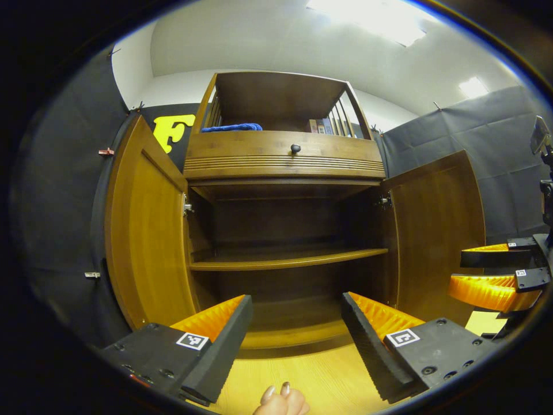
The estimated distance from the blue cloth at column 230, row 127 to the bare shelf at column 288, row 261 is 18.2 in.
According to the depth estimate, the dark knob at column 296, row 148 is 17.6 in from the camera.
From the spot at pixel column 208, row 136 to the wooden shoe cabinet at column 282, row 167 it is 9.1 in.
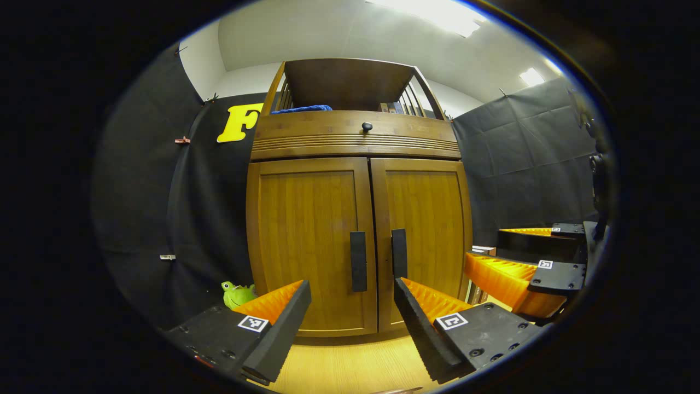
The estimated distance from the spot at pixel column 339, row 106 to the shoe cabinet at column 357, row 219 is 31.0 in.
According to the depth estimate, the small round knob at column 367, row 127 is 15.6 in from the camera.
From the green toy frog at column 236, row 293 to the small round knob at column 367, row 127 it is 26.1 in.
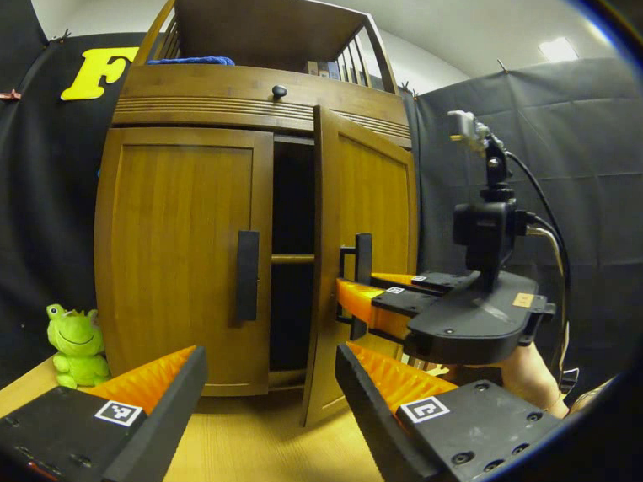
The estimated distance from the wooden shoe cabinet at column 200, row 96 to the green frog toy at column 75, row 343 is 23.9 in.
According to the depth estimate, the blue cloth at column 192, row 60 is 14.9 in from the camera.
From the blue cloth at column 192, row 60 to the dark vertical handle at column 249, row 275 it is 19.4 in.
